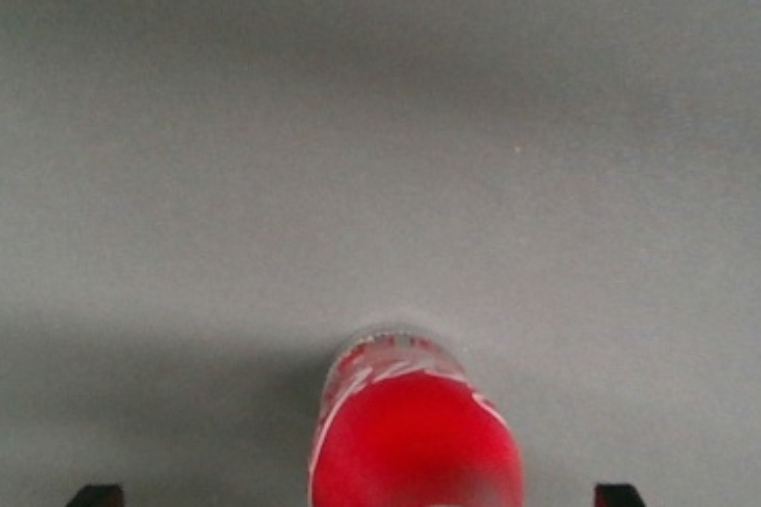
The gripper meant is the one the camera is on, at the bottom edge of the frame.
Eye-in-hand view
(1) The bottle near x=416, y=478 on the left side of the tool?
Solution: no
